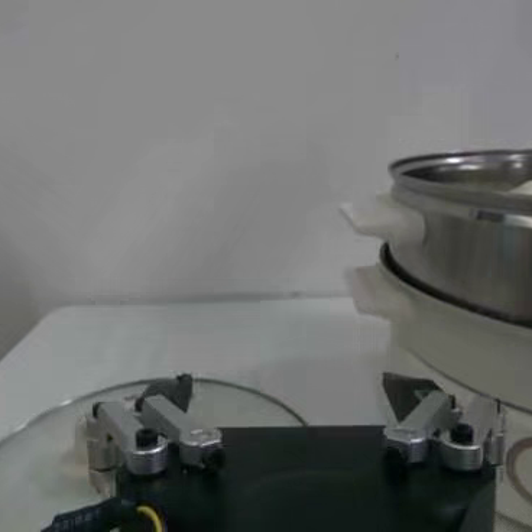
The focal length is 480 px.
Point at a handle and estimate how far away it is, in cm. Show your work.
Pixel: (380, 219)
Edges: (344, 218), (422, 218)
Apparent span = 422 - 344 = 78 px
Physical span: about 5.3 cm
Depth = focal length * physical span / apparent span = 480 * 5.3 / 78 = 32.6 cm
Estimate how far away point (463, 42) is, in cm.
59.7
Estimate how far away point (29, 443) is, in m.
0.412
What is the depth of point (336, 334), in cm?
59.2
